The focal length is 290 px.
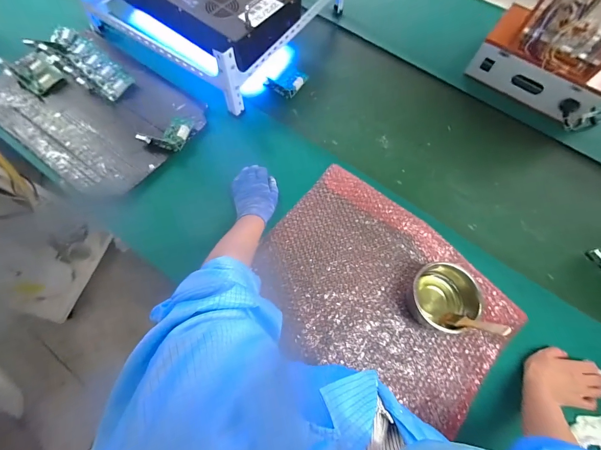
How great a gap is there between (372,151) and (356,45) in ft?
1.422

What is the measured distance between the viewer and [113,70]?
0.759 m

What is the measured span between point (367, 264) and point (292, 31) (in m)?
0.626

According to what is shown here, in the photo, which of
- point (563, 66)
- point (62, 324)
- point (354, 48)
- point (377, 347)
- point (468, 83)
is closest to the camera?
point (377, 347)

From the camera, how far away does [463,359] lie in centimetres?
54.2

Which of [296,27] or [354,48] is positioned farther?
[354,48]

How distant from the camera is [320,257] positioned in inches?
23.67

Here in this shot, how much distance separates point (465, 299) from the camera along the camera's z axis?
54.7cm

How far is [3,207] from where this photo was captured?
1.457m

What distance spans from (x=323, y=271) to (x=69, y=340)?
53.46 inches

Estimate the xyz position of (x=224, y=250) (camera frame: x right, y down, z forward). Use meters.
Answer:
(-0.120, 0.040, 0.450)

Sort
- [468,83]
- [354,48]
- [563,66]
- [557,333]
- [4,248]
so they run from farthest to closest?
[4,248], [354,48], [468,83], [563,66], [557,333]

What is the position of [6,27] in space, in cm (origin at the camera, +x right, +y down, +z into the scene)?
(-86.7, -58.2, 84.4)

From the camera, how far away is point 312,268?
589 millimetres

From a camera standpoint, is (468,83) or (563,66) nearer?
(563,66)

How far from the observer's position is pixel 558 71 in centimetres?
72.5

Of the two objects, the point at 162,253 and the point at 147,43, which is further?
the point at 147,43

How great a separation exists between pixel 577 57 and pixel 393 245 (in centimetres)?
64.7

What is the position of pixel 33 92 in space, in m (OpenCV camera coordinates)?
(-0.689, -0.343, 0.740)

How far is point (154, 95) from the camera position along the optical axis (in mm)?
744

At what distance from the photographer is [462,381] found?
52.6cm

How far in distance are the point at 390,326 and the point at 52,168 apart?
819 millimetres

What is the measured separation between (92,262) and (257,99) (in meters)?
1.146
